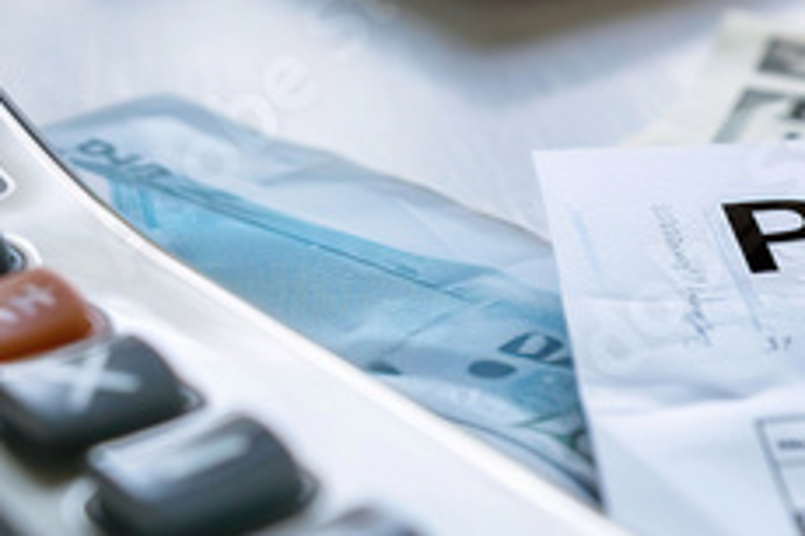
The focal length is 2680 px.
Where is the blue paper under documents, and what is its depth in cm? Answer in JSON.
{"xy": [348, 275], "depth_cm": 30.0}
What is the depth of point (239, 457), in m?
0.24
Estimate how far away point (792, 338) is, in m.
0.28
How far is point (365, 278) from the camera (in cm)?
30.0
